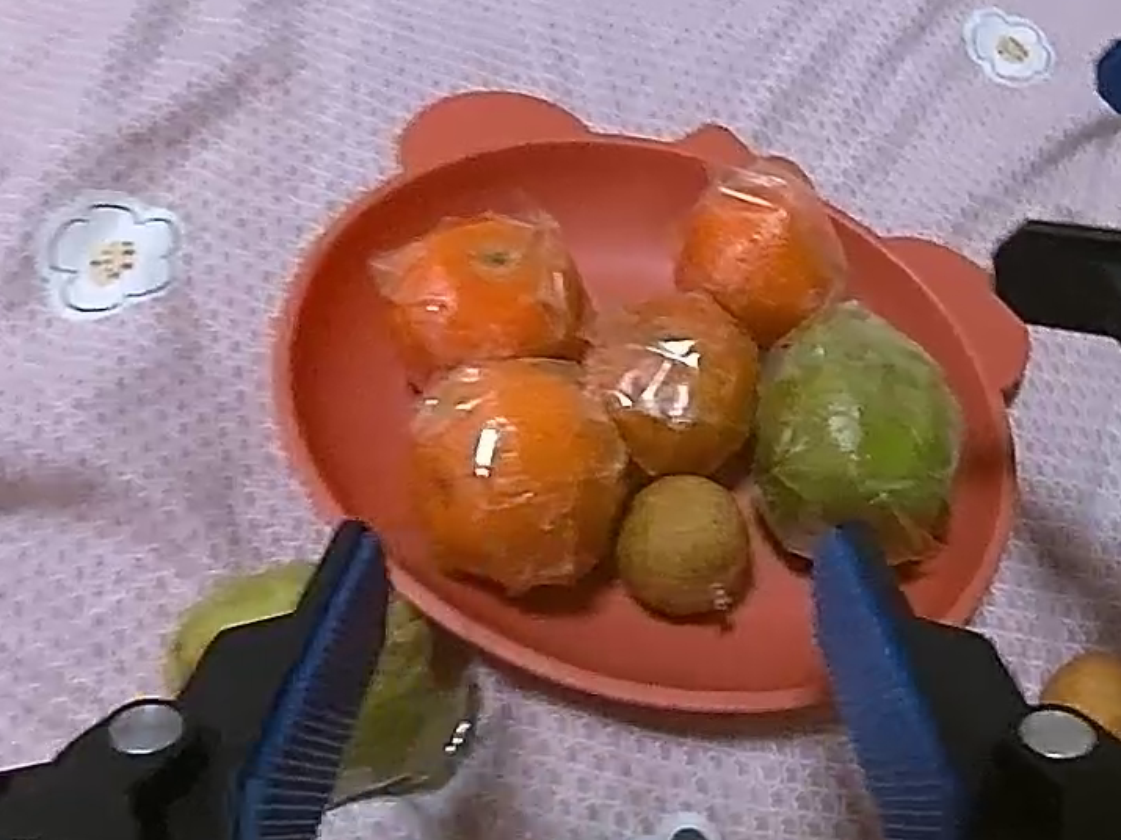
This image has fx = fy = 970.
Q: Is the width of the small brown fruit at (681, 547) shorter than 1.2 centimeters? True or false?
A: false
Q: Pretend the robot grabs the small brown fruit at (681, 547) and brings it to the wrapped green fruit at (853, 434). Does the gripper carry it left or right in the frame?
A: right
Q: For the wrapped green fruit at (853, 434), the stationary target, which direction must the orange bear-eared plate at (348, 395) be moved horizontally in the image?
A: right
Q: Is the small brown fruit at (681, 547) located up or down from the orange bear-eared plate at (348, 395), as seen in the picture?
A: down
